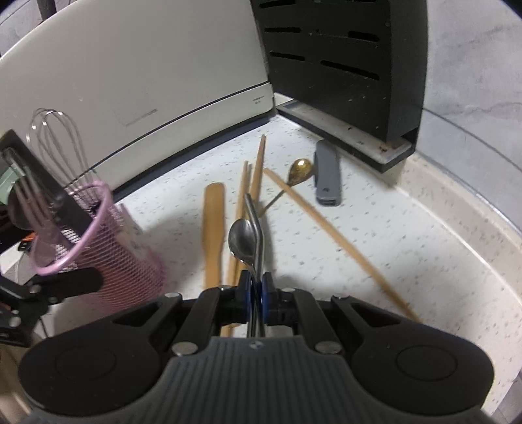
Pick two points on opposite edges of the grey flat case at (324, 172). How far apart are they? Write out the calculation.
Physical span ≈ 2.6 cm
Edges: (315, 173), (340, 172)
Span in the image = √((340 - 315)² + (173 - 172)²) = 25 px
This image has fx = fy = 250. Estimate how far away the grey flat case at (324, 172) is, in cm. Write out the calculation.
Depth = focal length · physical span / span in the image = 250 · 2.6 / 25 = 26.0 cm
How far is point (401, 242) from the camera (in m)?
0.183
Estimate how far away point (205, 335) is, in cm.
6.1
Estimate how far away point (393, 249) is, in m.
0.181
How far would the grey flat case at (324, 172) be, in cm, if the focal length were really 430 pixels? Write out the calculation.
Depth = focal length · physical span / span in the image = 430 · 2.6 / 25 = 44.7 cm
